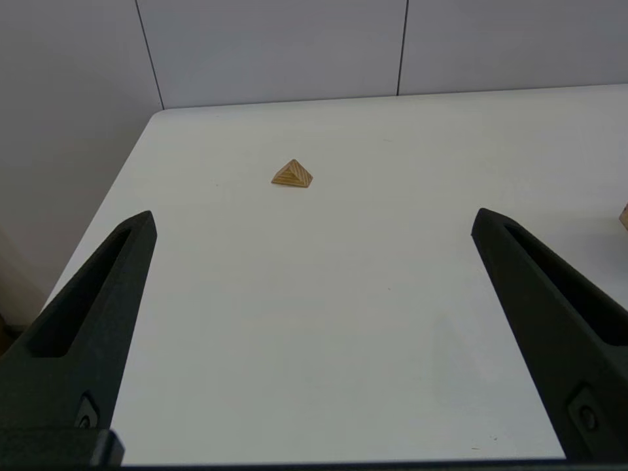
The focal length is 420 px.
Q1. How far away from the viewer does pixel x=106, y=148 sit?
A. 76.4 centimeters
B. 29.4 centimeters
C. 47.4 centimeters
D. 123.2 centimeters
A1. A.

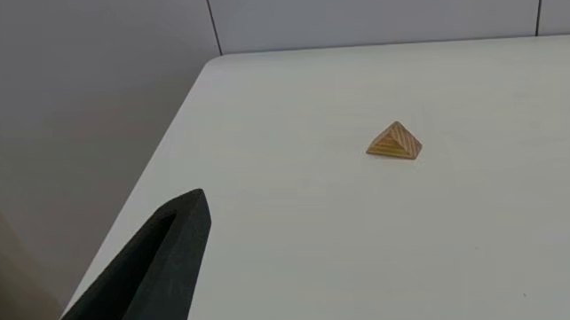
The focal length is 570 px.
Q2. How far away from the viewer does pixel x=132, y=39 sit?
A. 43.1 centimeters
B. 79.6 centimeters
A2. B.

